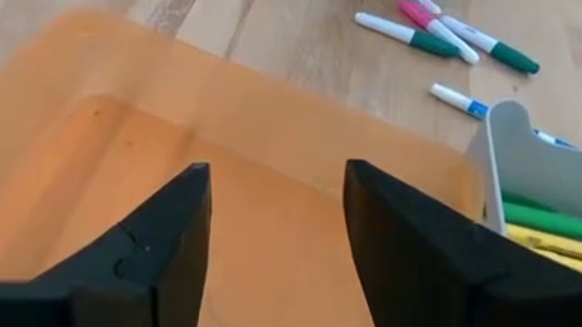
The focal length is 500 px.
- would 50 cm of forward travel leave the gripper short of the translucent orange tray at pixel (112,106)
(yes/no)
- no
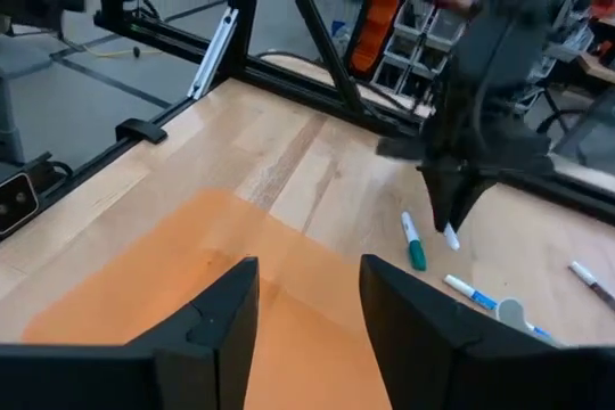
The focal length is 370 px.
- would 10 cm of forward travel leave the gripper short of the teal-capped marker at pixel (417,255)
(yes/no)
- yes
